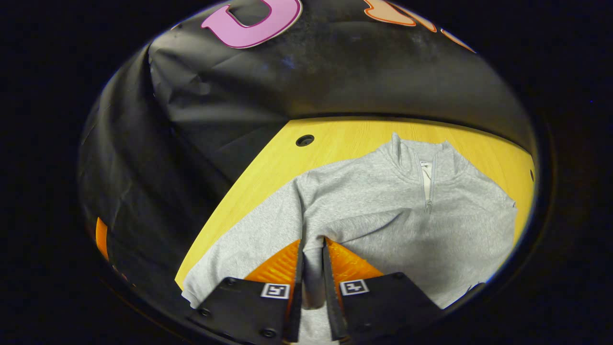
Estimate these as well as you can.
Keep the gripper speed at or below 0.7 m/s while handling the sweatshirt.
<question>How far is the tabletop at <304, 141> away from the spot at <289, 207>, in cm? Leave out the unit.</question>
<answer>23.9</answer>
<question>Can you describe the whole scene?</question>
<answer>A grey sweatshirt with a zip neck lies spread on a yellow wooden table, seen through a round wide-angle view. A black gripper with orange parts reaches in from the bottom, with its fingers at the sweatshirt. Black sheeting surrounds the table, with some colourful shapes on it at the top.</answer>
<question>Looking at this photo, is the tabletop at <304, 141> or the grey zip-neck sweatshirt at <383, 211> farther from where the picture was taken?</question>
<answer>tabletop</answer>
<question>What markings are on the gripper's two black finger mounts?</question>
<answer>Each one has a small square black-and-white marker on it.</answer>
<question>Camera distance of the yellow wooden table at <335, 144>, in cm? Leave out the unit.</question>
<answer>36.9</answer>
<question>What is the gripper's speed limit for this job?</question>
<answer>0.7 m/s</answer>
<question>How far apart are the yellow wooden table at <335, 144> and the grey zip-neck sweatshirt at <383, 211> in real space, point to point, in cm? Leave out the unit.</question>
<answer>22.8</answer>
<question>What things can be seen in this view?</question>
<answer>A grey sweatshirt, a yellow wooden table, a black and orange gripper, black sheeting and some colourful shapes on the sheeting.</answer>
